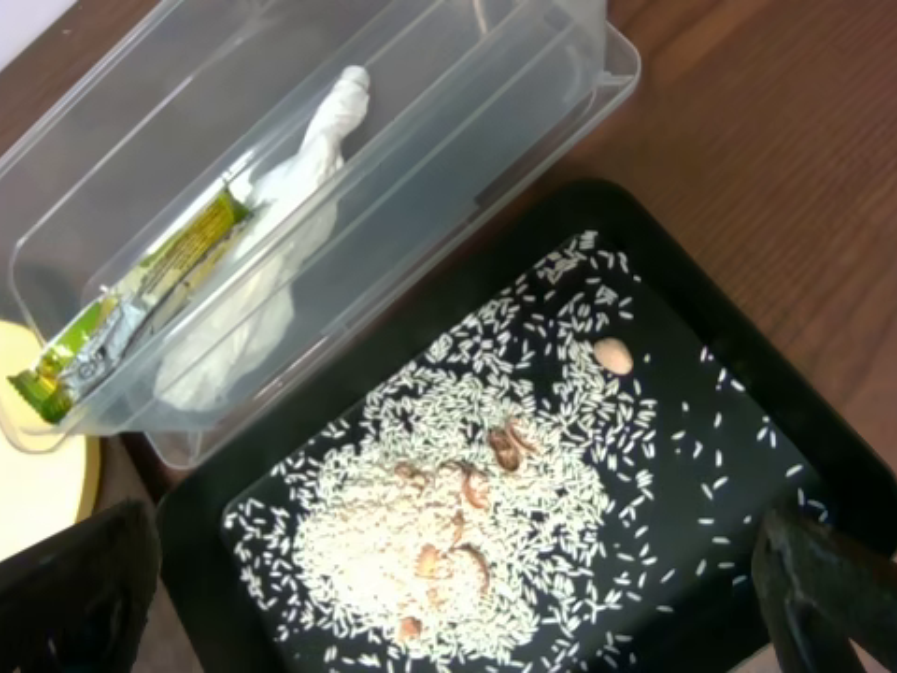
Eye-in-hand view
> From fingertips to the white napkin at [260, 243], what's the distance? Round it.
6 in.
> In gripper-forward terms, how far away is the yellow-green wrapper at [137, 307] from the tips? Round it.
The yellow-green wrapper at [137, 307]: 6 in.
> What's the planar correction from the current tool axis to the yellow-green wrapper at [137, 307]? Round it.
It's 5 in to the left and 1 in down in the gripper's frame.
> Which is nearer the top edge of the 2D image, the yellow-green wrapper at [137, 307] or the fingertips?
The yellow-green wrapper at [137, 307] is closer to the top edge than the fingertips.
